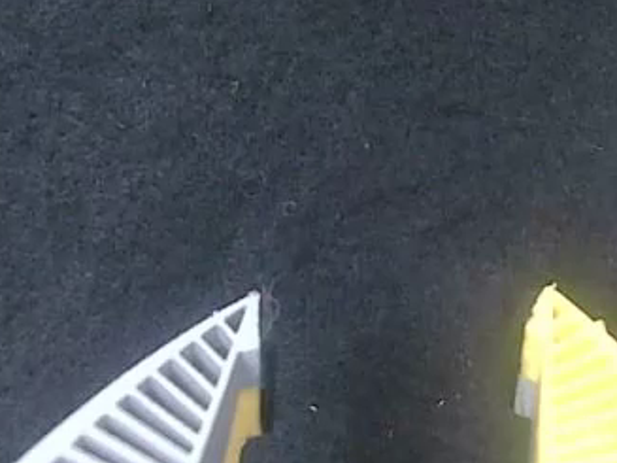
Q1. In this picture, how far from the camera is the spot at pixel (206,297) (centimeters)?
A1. Approximately 17.3 cm.

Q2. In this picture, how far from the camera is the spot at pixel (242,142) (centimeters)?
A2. Approximately 18.5 cm.

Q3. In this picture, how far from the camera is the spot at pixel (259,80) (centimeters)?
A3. Approximately 19.1 cm.

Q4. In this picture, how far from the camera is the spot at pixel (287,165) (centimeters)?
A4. Approximately 18.5 cm.

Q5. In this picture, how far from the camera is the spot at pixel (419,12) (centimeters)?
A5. Approximately 20.3 cm.

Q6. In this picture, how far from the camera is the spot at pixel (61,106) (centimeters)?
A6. Approximately 18.2 cm.

